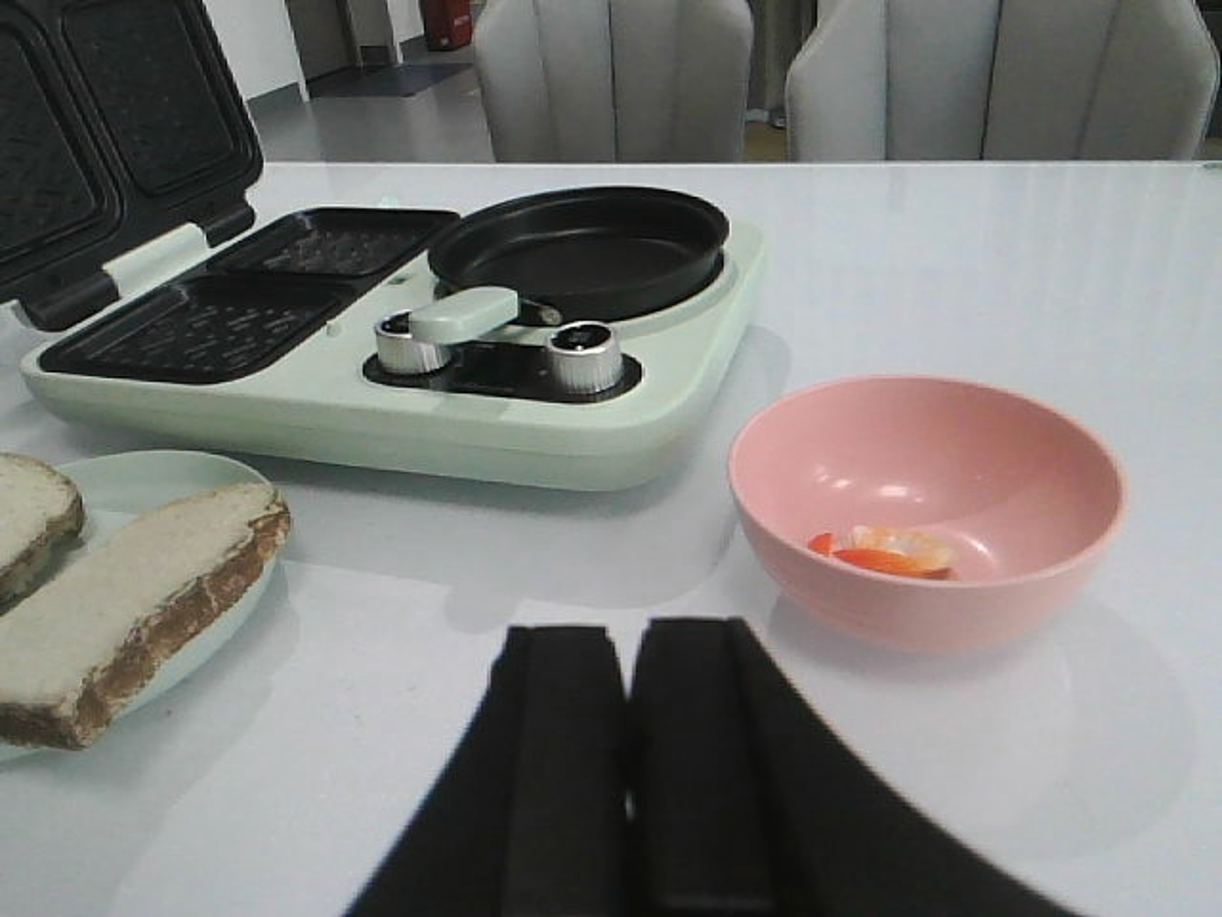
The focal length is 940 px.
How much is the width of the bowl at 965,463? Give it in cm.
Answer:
It measures about 12.0 cm.
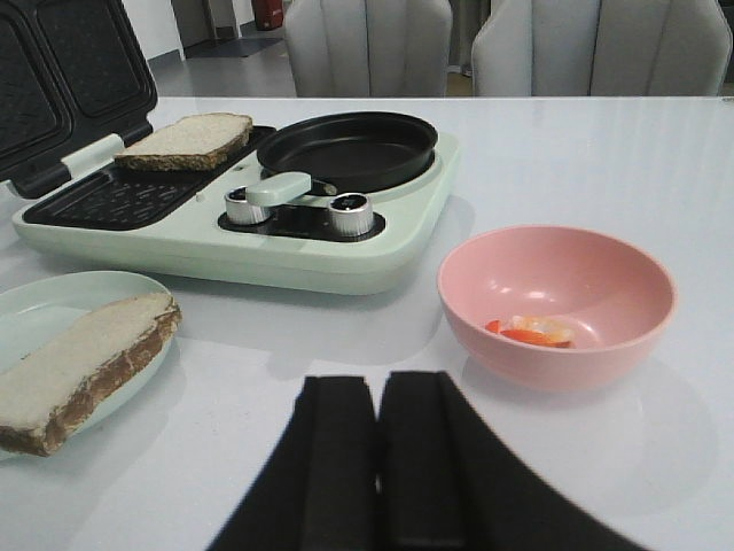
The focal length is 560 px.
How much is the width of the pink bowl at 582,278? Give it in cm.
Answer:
It measures about 12.1 cm.
